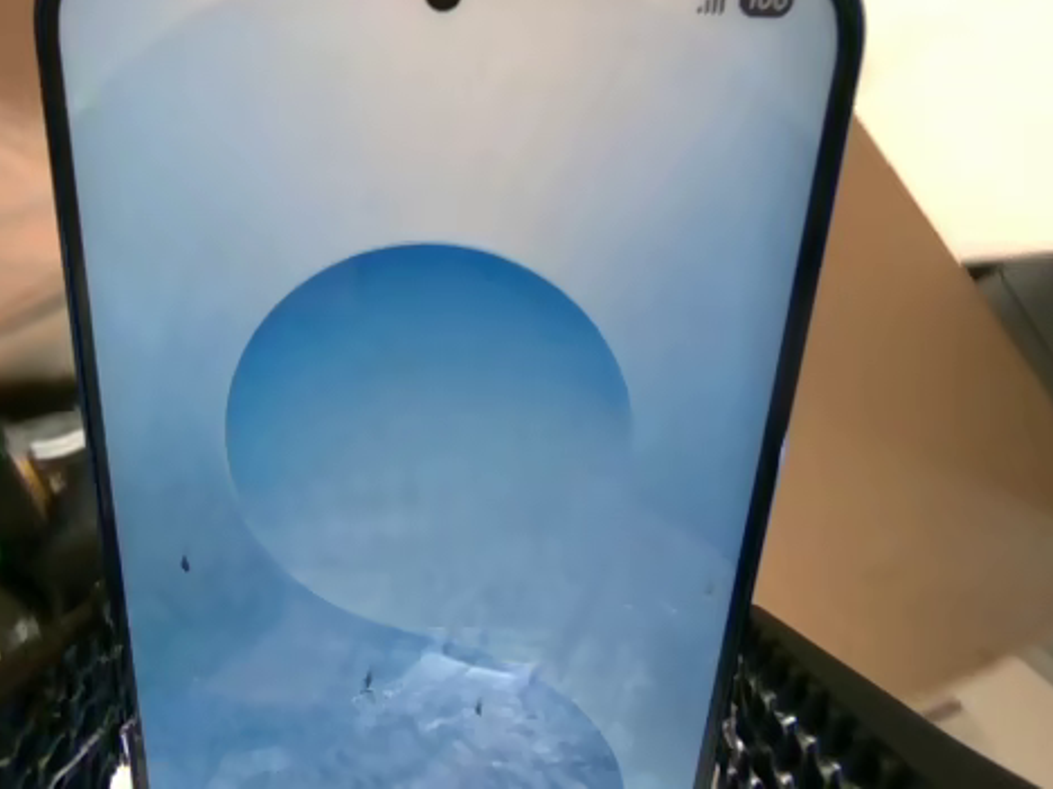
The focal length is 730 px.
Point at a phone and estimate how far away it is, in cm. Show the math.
Location: (444, 196)
Endpoints: (82, 384), (795, 384)
Size in pixels = 795 − 82 = 713 px
Actual size ≈ 7.4 cm
Distance from the camera = focal length × actual size ÷ size in pixels = 730 × 7.4 ÷ 713 = 7.6 cm
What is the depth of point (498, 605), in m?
0.084
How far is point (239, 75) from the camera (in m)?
0.067
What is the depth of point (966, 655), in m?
0.821
